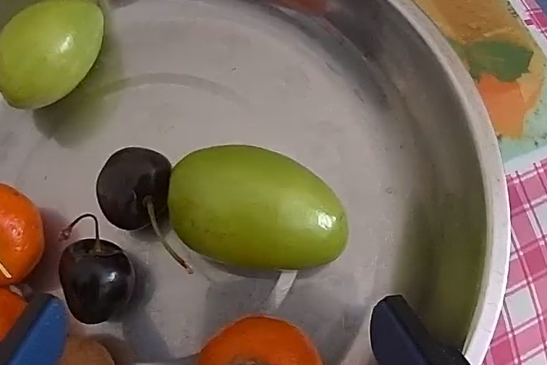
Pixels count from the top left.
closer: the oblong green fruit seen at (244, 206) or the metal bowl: the oblong green fruit
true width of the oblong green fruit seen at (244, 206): 3 centimeters
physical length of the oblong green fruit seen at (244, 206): 5 centimeters
